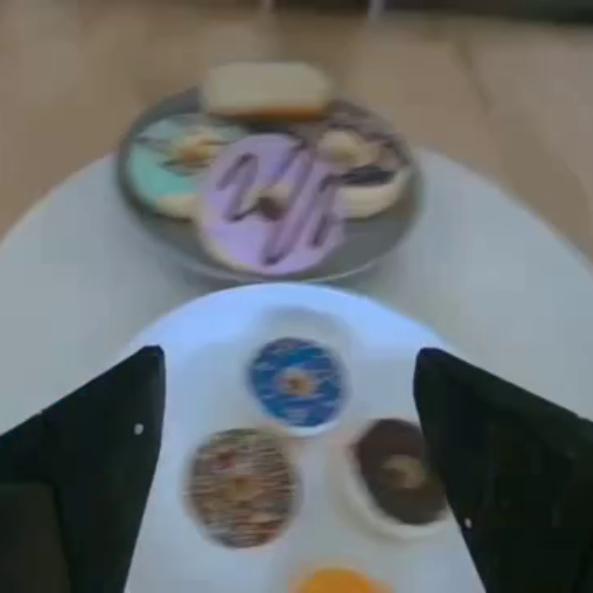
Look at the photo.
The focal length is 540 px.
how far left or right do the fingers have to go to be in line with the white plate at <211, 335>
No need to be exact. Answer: Left 2 centimeters
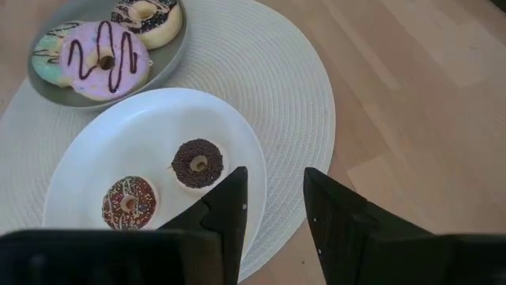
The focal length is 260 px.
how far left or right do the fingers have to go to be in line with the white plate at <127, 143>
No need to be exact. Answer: Left 14 centimeters
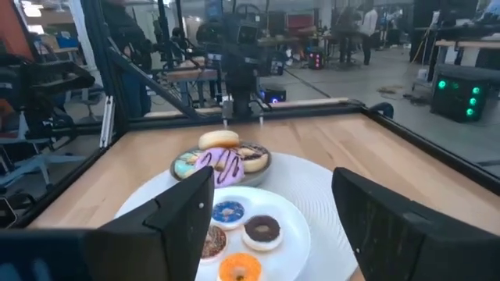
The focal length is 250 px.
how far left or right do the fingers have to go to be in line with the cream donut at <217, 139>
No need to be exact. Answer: Left 7 centimeters
